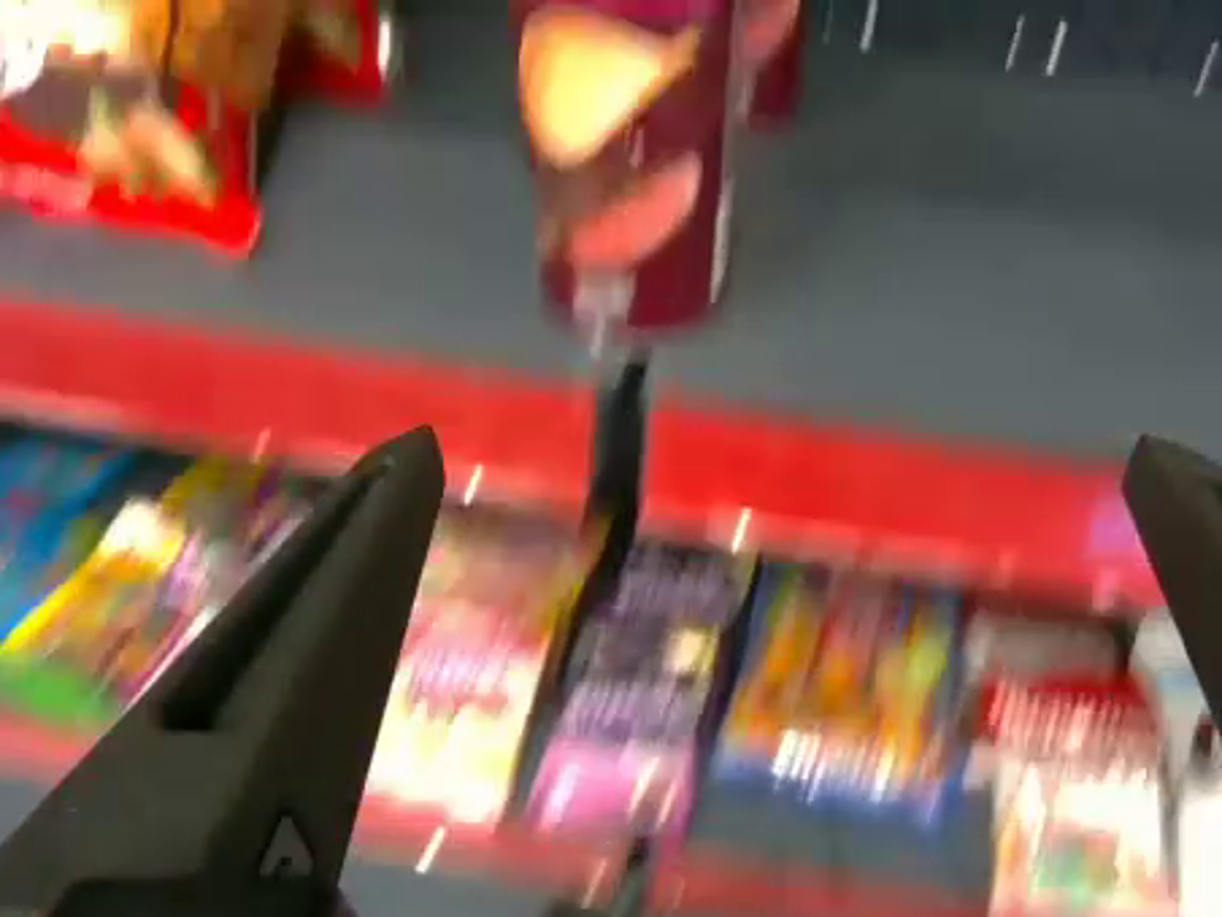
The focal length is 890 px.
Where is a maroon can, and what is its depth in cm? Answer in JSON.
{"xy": [625, 58], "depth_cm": 23.5}
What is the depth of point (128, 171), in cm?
32.4
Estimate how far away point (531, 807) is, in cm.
61.0
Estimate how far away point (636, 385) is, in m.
0.295
